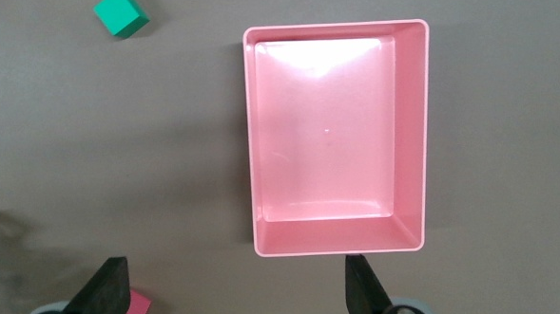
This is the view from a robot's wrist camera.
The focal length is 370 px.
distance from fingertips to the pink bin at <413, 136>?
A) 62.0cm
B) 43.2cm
B)
